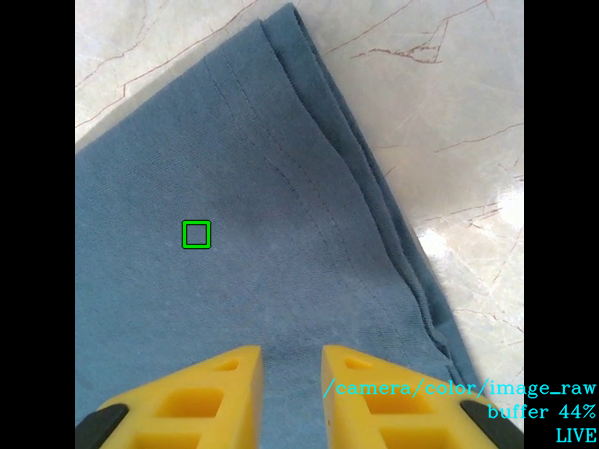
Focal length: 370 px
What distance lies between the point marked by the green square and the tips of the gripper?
~60 millimetres
